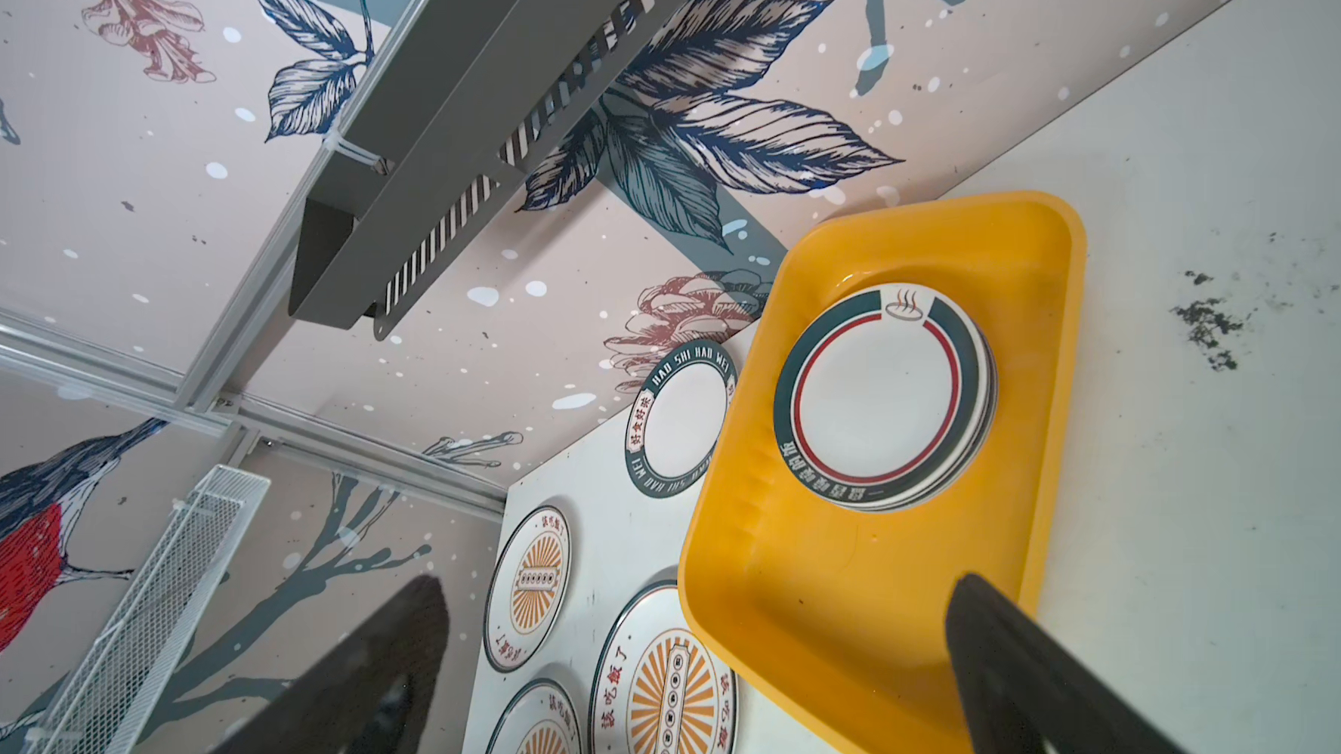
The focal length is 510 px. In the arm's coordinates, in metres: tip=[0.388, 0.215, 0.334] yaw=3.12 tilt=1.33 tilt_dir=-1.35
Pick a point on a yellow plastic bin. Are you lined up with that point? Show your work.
Yellow plastic bin: at (838, 610)
Going straight down, the gripper lands at: (1119, 742)
Gap right in the picture ~ -0.143 m
Gap up in the picture ~ 0.083 m
Picture right, in the arm's axes = (cos(yaw), sin(yaw)) = (cos(3.12), sin(3.12)) = (-1.000, 0.022)
Picture up, in the arm's axes = (-sin(yaw), cos(yaw)) = (-0.022, -1.000)
Move = gap right * picture right + gap up * picture up = -0.143 * (-1.000, 0.022) + 0.083 * (-0.022, -1.000) = (0.141, -0.086) m
Target = tip + move = (0.388, 0.215) + (0.141, -0.086) = (0.529, 0.129) m
Distance to move = sqrt(0.141**2 + (-0.086)**2) = 0.165 m
Lined up (within 0.02 m)? 0.165 >= 0.02, so no
